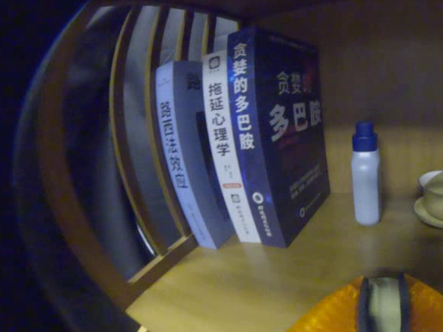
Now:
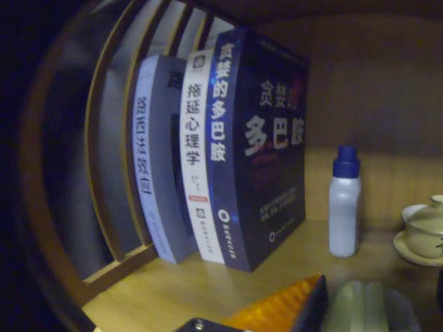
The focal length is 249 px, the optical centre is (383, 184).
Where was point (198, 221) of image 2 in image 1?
[234, 206]
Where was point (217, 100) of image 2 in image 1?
[239, 95]
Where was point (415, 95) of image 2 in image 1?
[422, 69]
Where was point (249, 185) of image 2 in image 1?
[278, 168]
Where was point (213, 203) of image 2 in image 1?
[247, 187]
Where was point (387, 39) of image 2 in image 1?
[389, 19]
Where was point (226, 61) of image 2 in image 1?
[242, 59]
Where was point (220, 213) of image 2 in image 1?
[254, 195]
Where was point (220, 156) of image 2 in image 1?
[249, 145]
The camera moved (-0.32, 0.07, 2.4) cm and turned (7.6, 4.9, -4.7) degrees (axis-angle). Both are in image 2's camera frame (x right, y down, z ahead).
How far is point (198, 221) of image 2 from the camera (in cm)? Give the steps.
Match in image 1: (234, 206)
Lens distortion: too large to triangulate
Depth by eye ≈ 19.7 cm
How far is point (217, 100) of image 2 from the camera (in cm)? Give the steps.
Match in image 1: (239, 95)
Lens distortion: too large to triangulate
Depth by eye ≈ 16.5 cm
